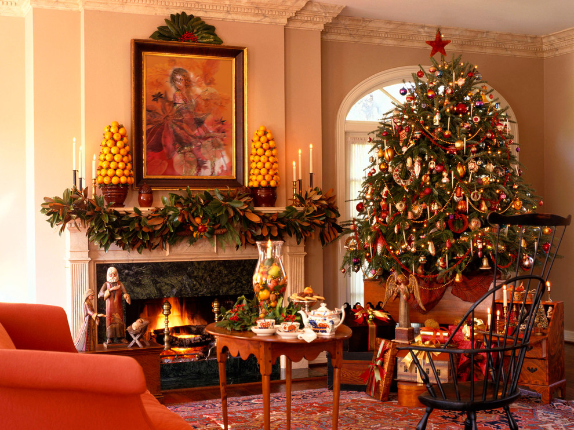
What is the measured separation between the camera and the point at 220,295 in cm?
580

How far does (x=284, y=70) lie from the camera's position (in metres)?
6.05

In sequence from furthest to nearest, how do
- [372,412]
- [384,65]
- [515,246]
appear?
[384,65], [515,246], [372,412]

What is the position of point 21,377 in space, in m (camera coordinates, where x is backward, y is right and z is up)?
(-1.95, -0.85, -0.52)

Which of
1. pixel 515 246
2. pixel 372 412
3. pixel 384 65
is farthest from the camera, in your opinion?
pixel 384 65

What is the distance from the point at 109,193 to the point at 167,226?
0.58 metres

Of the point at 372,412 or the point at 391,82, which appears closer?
the point at 372,412

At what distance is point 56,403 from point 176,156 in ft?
12.6

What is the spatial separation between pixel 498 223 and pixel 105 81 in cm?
392

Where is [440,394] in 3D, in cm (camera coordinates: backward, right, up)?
(-270, 67, -79)

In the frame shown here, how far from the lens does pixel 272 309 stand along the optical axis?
3.38 m

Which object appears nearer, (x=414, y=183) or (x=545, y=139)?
(x=414, y=183)

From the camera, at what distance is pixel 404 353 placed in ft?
15.3

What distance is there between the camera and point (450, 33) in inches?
271

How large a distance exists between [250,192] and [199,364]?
63.6 inches

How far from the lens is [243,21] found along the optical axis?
5852 mm

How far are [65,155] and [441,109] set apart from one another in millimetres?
3376

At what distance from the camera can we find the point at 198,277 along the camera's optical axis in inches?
224

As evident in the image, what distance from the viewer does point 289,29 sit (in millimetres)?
6109

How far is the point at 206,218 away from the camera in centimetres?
535

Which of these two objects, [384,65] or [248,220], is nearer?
[248,220]

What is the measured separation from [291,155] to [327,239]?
0.90m

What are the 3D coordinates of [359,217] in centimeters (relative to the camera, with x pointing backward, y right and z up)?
(-679, 80, -2)
